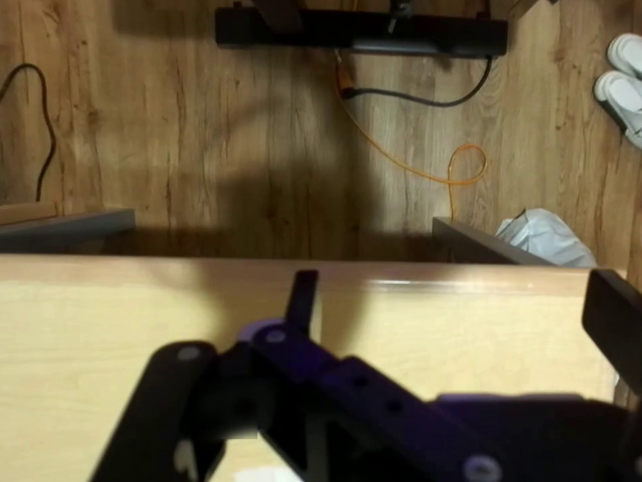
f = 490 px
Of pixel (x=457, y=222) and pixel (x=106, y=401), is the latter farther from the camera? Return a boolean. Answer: False
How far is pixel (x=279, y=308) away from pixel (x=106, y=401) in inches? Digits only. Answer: 8.0
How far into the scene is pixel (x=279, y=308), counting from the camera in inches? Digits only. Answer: 19.5
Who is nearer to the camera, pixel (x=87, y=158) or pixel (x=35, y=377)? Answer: pixel (x=35, y=377)
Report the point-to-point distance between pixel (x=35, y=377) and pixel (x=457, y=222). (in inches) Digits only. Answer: 35.7
